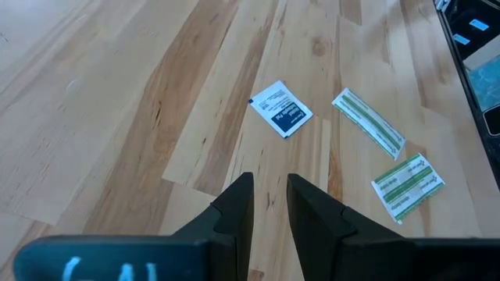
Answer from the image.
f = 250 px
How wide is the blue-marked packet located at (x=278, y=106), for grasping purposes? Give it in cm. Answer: 5.0 centimetres
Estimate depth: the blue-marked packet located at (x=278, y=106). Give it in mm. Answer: 247 millimetres
